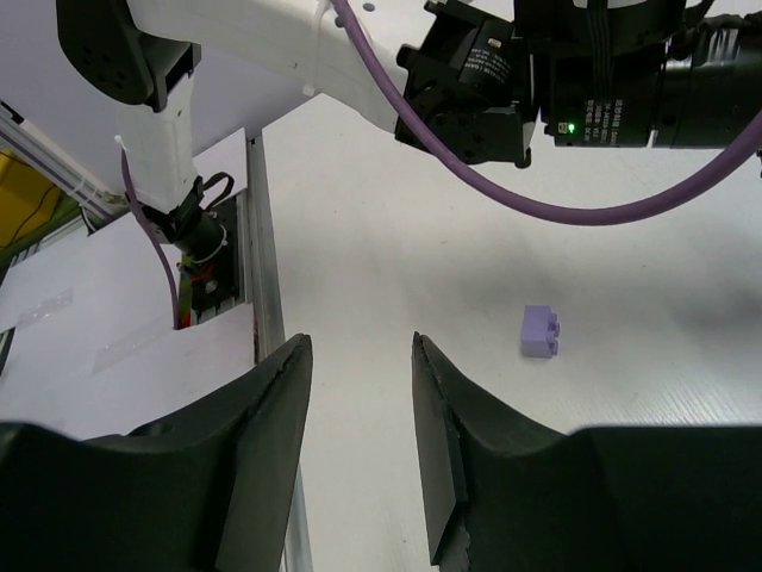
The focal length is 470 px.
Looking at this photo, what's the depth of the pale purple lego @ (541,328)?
The distance from the camera to the pale purple lego @ (541,328) comes out to 36.2 centimeters.

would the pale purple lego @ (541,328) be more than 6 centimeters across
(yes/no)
No.

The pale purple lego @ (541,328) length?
Measured end to end, the pale purple lego @ (541,328) is approximately 4.1 centimeters.

